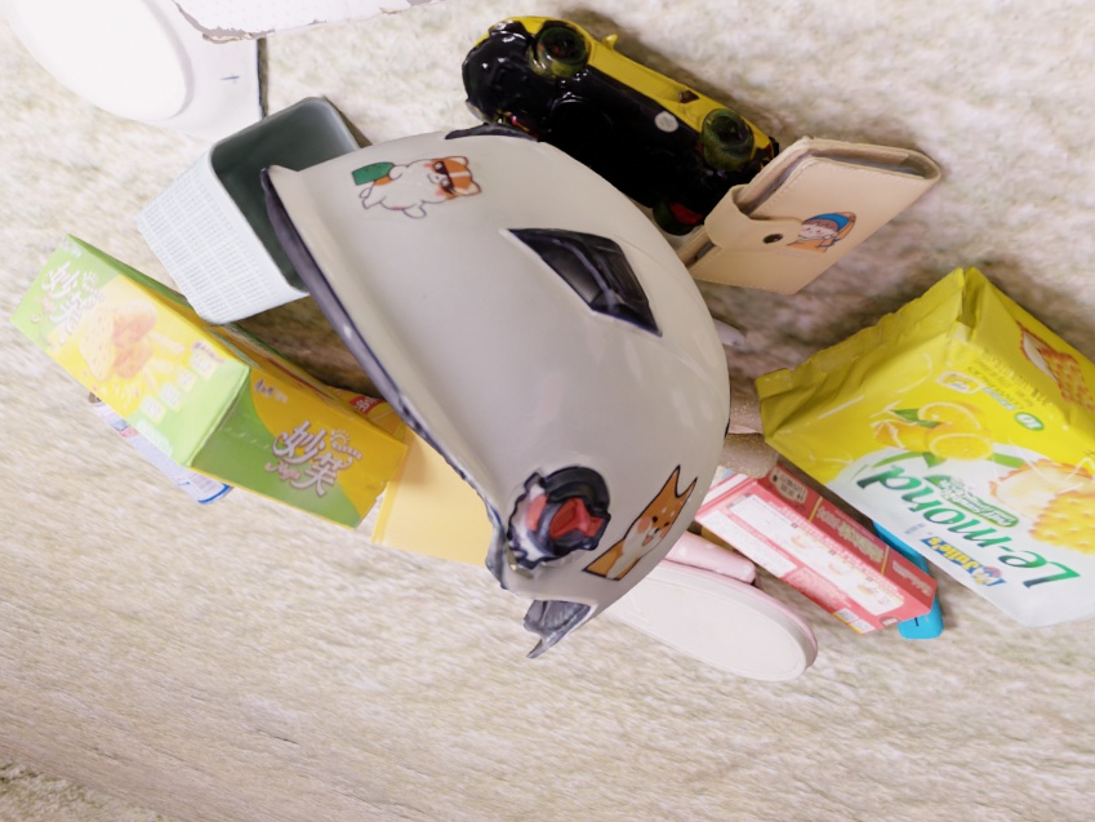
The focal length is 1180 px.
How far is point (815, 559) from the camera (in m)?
0.777
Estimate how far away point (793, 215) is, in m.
0.554
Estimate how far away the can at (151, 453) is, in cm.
100.5
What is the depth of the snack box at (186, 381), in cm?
75.7
